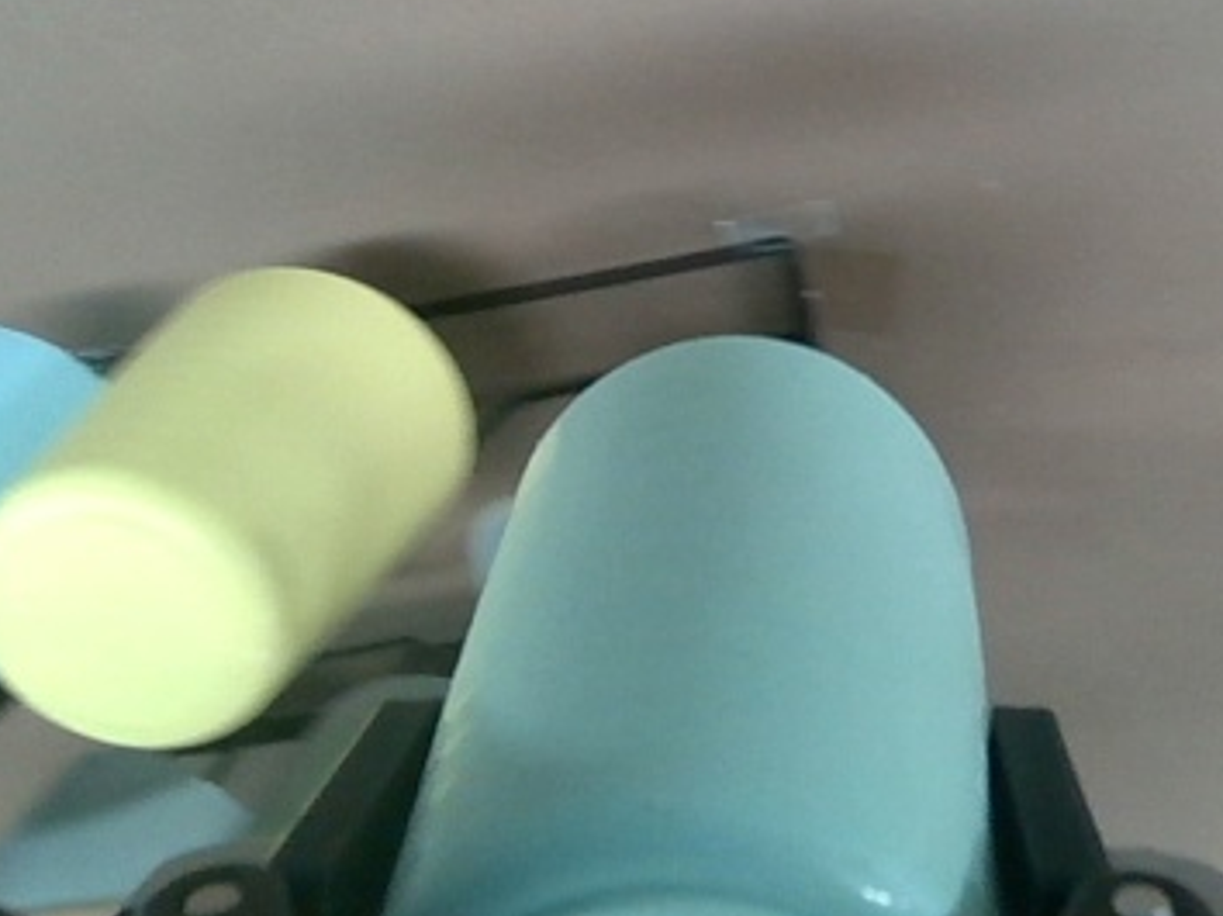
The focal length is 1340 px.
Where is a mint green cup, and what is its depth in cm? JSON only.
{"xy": [692, 872], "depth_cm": 11.0}
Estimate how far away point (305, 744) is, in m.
0.339
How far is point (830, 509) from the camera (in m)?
0.158
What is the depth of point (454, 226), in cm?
37.4
